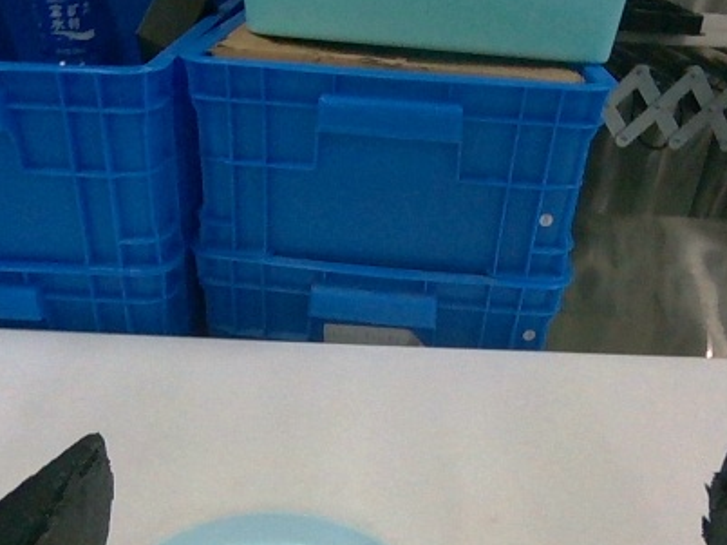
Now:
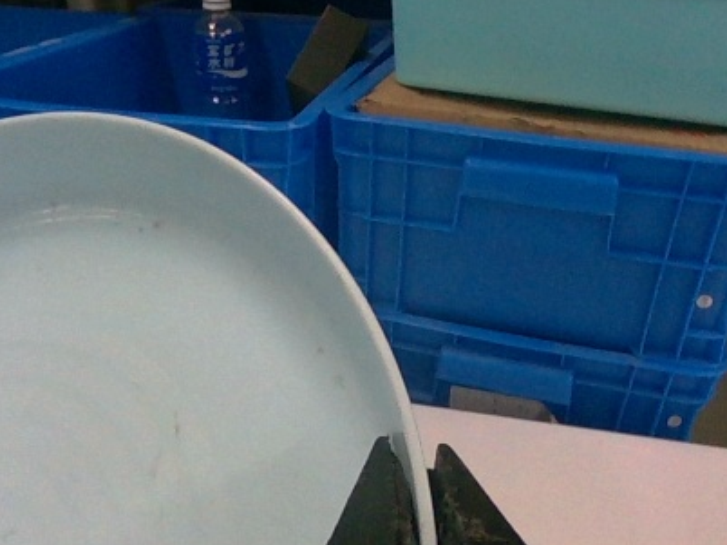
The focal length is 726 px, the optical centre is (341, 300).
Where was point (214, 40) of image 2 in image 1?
[56, 0]
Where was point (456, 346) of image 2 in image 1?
[325, 283]
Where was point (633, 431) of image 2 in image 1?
[494, 349]
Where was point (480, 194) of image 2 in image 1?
[337, 130]
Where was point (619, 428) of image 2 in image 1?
[481, 346]
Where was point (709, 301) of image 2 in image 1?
[550, 219]
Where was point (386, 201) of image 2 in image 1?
[247, 144]
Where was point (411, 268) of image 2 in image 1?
[277, 210]
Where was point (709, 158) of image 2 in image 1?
[540, 85]
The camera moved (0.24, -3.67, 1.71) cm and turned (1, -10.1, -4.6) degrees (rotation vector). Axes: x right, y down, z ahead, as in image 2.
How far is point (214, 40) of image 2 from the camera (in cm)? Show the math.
Same point in image 1: (56, 0)
Lens distortion: small
Corrected for the turn = (56, 0) rotated by (-1, 10.1, 4.6) degrees = (219, 13)
Shift in y = 13 − 40 = -27 px
Pixels from centre = 13 − 300 = -287 px
Depth = (focal length × move down − pixels from centre × move ahead) ÷ shift = (726 × (-3.67) − (-287) × 1.71) ÷ (-27) = (-2664.42 − (-490.77)) ÷ (-27) = -2173.65 ÷ (-27) = 80.5 cm
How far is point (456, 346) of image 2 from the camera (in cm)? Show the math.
Same point in image 1: (325, 283)
Lens distortion: small
Corrected for the turn = (325, 283) rotated by (-1, 10.1, 4.6) degrees = (455, 300)
Shift in y = 300 − 346 = -46 px
Pixels from centre = 300 − 300 = 0 px
Depth = (focal length × move down − pixels from centre × move ahead) ÷ shift = (726 × (-3.67) − 0 × 1.71) ÷ (-46) = (-2664.42 − 0) ÷ (-46) = -2664.42 ÷ (-46) = 57.9 cm
